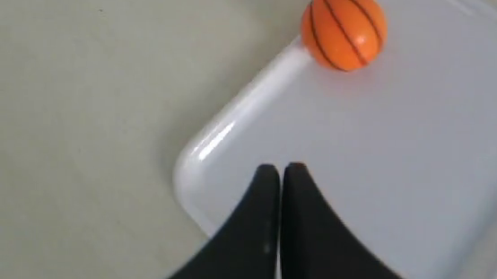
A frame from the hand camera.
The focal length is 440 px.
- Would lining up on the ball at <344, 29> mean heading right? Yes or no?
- yes
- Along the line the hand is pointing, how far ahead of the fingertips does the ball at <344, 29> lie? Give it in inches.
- 6.8 inches in the pointing direction.
